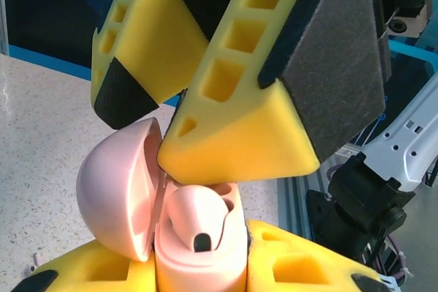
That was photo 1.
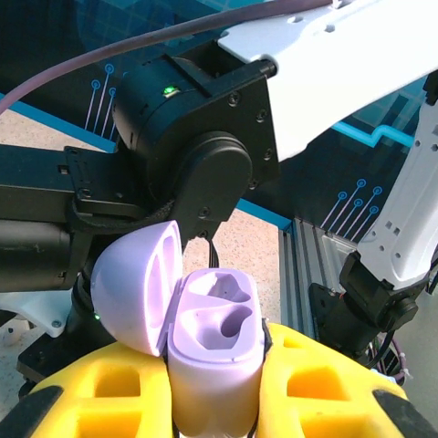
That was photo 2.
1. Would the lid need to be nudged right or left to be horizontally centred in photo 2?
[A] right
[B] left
[A]
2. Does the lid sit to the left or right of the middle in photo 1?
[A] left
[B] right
[A]
